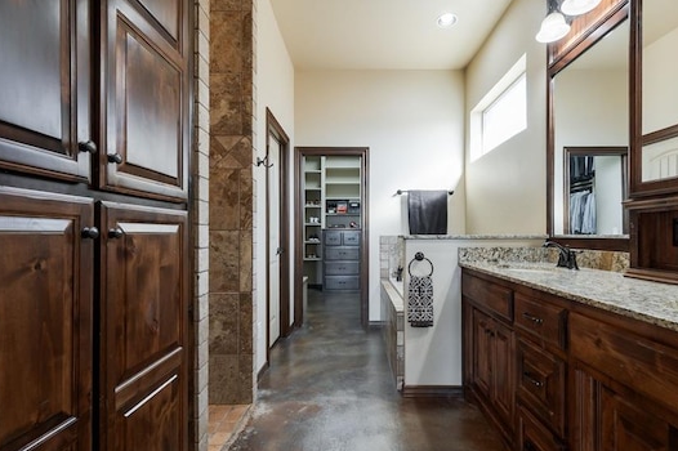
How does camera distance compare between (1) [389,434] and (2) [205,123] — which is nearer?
(2) [205,123]

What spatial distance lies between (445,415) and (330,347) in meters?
1.51

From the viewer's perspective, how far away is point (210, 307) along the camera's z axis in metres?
2.36

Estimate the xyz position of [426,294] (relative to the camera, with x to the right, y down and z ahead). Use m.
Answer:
(0.60, 0.48, 2.37)

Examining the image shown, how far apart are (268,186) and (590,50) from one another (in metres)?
2.40

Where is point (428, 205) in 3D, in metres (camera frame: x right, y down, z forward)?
(1.05, -0.23, 4.04)

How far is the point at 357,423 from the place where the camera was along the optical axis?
6.78 ft

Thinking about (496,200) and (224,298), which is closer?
(224,298)

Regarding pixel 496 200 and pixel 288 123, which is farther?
pixel 288 123

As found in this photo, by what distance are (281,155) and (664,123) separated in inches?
123

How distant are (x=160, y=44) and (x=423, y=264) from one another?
190cm

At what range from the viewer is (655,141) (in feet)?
4.66

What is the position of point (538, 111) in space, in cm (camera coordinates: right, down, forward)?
(147, -83, 252)

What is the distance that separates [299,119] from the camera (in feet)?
14.0

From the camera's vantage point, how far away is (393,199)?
4167 millimetres

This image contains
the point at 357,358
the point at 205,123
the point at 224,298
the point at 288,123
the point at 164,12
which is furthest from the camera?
the point at 288,123

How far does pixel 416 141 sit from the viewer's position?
13.8ft

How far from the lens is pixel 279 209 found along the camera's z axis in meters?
3.64

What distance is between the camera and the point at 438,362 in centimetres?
242

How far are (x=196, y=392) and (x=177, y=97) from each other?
1190mm

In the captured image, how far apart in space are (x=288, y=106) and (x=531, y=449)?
362 cm

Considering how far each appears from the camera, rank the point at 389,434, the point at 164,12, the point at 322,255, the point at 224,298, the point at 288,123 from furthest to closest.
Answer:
1. the point at 322,255
2. the point at 288,123
3. the point at 224,298
4. the point at 389,434
5. the point at 164,12

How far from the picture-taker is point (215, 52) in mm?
2385
